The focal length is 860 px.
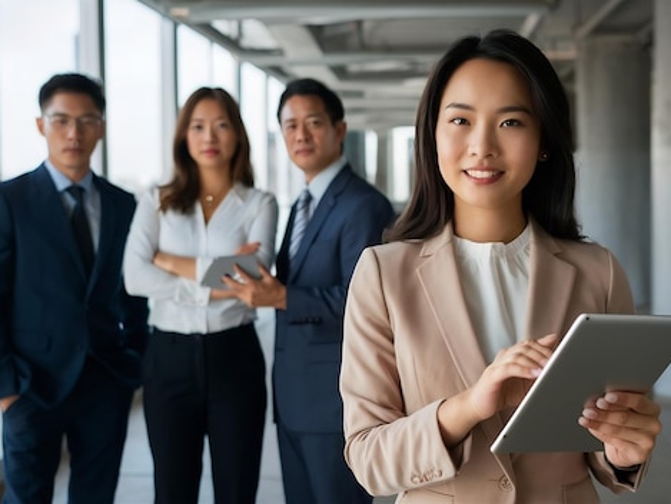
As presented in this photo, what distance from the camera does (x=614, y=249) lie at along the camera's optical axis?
38.8ft

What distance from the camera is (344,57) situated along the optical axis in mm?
12512

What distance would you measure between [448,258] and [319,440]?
1375 mm

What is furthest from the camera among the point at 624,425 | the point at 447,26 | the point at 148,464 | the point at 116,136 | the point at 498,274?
the point at 447,26

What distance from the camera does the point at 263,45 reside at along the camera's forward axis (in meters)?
12.8

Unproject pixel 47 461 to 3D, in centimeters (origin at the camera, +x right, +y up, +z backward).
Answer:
(-100, -73, -302)

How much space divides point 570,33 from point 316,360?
37.8 ft

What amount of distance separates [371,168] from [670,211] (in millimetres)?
20536

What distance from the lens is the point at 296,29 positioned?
11.1m

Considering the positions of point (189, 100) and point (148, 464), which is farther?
point (148, 464)

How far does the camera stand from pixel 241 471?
304 centimetres

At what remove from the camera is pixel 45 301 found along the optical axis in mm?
2991

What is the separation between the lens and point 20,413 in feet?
9.65

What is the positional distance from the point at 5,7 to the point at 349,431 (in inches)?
166

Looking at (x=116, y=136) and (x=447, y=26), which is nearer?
(x=116, y=136)

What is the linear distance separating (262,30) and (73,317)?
352 inches

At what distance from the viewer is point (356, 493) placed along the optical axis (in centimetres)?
274

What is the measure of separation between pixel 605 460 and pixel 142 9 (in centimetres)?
679

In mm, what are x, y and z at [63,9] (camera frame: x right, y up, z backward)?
(-1795, 1603, -5732)

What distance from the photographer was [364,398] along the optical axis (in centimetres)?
150

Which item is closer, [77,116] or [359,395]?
[359,395]

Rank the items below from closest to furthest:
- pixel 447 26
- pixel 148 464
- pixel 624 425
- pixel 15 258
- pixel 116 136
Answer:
pixel 624 425 → pixel 15 258 → pixel 148 464 → pixel 116 136 → pixel 447 26

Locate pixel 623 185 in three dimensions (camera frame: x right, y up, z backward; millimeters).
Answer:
(3989, 923, -11741)
